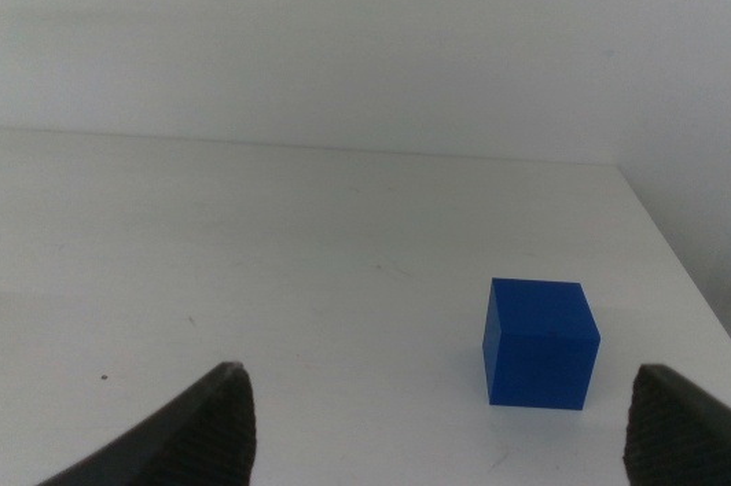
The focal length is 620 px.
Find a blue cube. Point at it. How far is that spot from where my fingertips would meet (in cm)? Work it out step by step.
Where the fingertips would meet: at (447, 403), depth ≈ 11.9 cm
Blue cube: at (536, 341), depth ≈ 31.5 cm
Ahead = object depth - fingertip depth = 31.5 - 11.9 = 19.6 cm
Right of the fingertips ≈ 5.6 cm
Down from the fingertips ≈ 2.1 cm
Straight-line distance = √(ahead² + right² + down²) = √(19.6² + 5.6² + 2.1²) = 20.5 cm
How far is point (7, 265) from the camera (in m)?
0.423
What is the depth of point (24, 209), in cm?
48.9
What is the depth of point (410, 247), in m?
0.486
